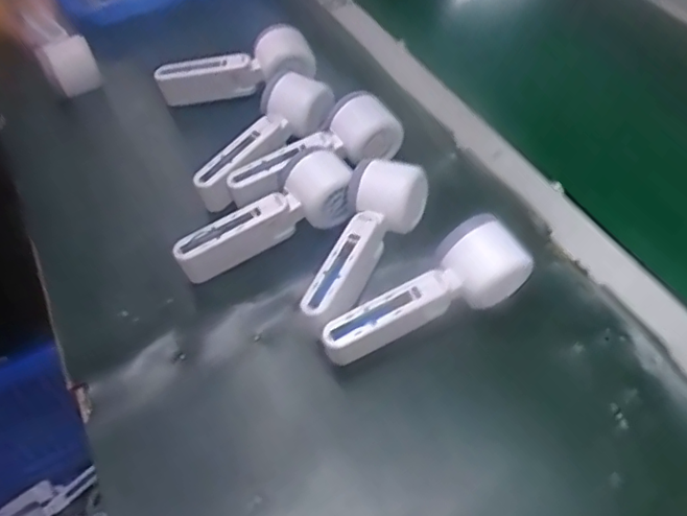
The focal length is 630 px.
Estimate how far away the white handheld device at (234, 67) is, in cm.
63.4
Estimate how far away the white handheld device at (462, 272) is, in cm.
47.5
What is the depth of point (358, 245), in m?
0.476
